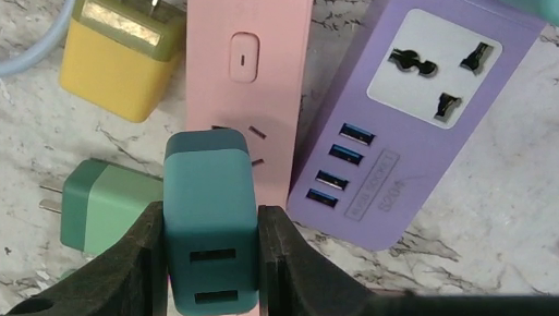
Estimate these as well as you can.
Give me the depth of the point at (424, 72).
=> About 16.9 cm
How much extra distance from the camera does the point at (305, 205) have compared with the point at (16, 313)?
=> About 12.8 cm
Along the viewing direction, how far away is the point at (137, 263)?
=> About 9.4 cm
